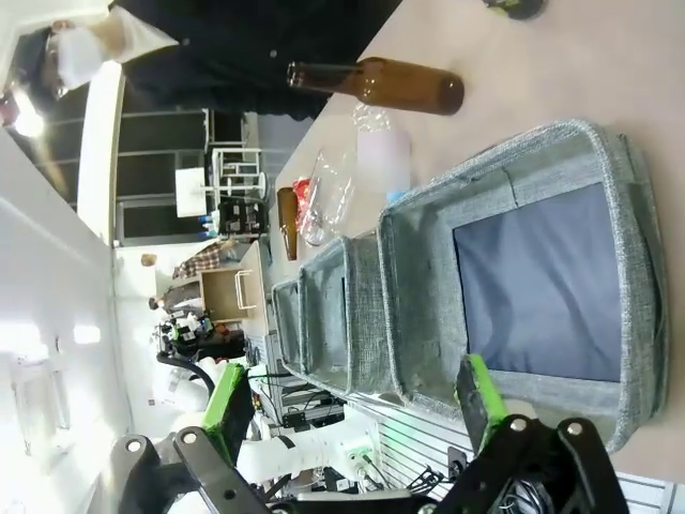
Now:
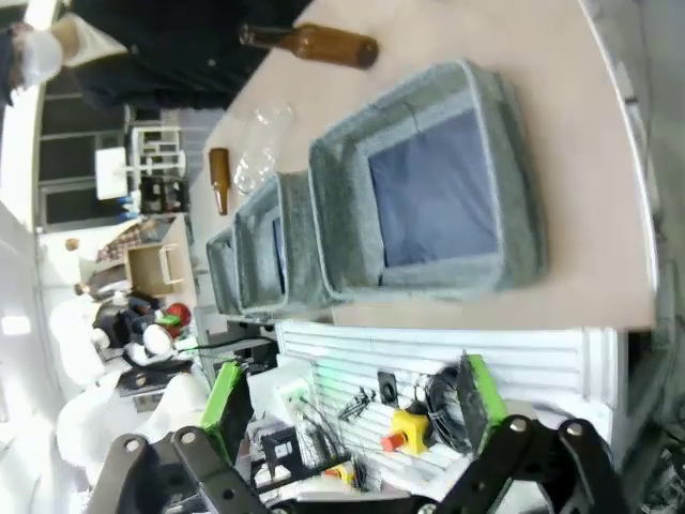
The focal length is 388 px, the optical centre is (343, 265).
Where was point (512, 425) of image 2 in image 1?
on the gripper
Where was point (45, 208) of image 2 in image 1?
[123, 222]
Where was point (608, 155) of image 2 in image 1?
out of view
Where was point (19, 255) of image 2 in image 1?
[94, 267]
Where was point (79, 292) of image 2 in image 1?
[154, 306]
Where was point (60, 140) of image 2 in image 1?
[138, 157]
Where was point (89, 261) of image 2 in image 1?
[166, 276]
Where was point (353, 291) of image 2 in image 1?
[426, 397]
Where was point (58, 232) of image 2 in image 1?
[135, 246]
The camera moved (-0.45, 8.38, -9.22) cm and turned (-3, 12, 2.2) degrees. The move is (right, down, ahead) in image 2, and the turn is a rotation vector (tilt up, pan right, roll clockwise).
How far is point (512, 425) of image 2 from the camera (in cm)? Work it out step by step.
In image 1: it moves with the camera, so can't triangulate
Depth by eye ~ 10.1 cm
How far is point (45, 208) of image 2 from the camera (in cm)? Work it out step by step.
In image 1: (123, 222)
Lens distortion: too large to triangulate
Depth by eye ~ 466.3 cm
